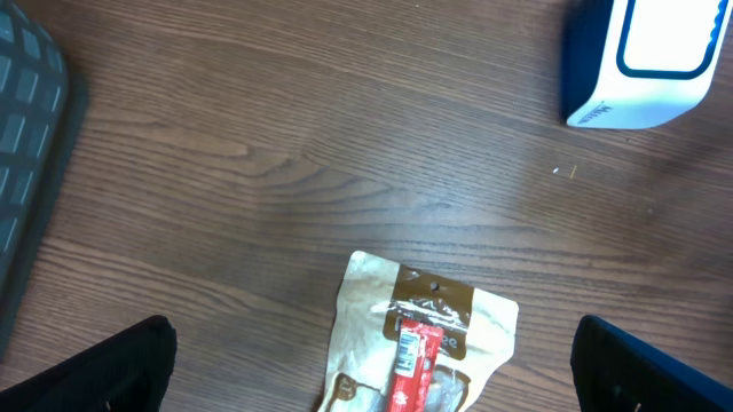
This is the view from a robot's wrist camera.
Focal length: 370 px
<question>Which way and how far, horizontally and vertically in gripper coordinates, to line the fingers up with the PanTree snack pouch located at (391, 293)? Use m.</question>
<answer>0.020m to the right, 0.140m down</answer>
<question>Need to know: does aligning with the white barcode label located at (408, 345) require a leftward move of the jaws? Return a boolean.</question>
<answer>False</answer>
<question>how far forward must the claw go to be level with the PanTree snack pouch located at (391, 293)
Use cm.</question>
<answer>19.0cm</answer>
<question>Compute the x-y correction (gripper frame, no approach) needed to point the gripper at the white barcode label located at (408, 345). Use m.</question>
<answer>0.033m to the right, 0.165m down</answer>
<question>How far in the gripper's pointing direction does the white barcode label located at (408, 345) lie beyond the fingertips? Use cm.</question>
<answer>15.5cm</answer>
